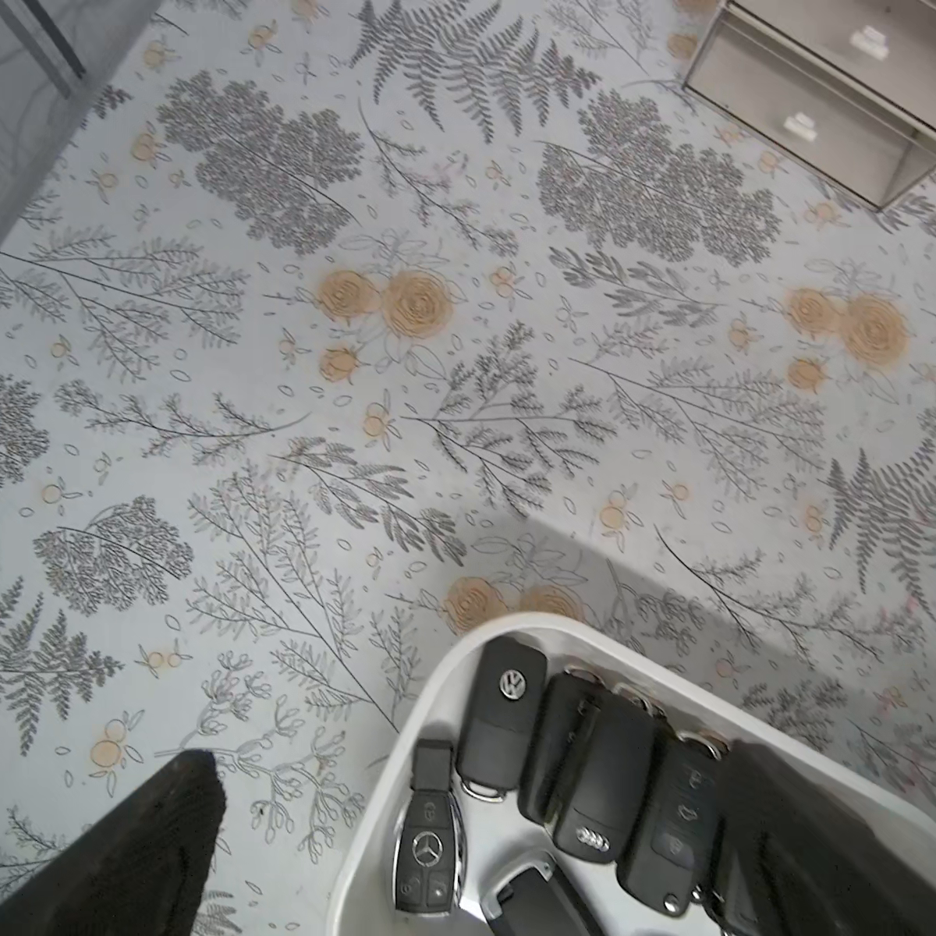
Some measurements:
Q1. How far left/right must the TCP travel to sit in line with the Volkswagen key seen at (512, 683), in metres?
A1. right by 0.024 m

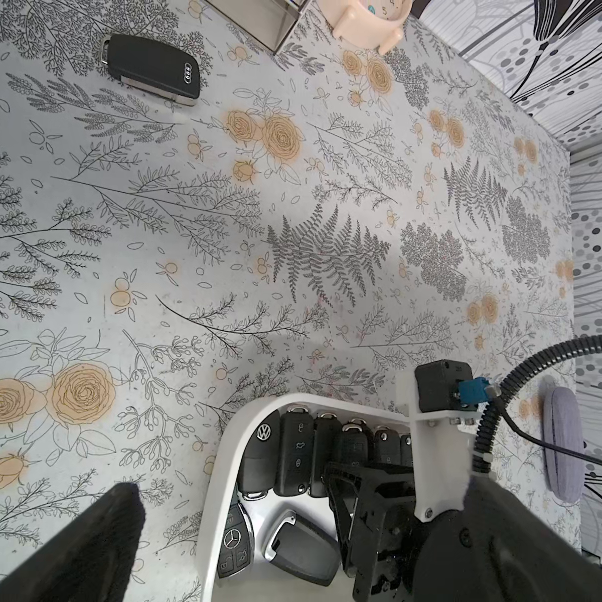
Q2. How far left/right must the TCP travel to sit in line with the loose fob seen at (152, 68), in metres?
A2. left by 0.110 m

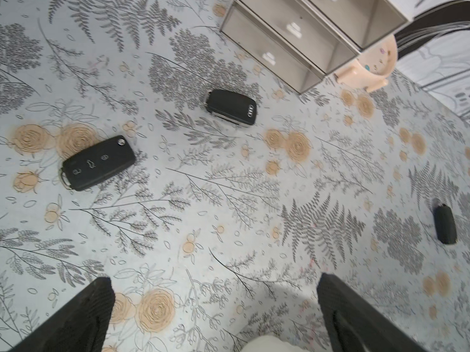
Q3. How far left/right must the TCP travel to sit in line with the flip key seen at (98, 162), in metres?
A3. left by 0.112 m

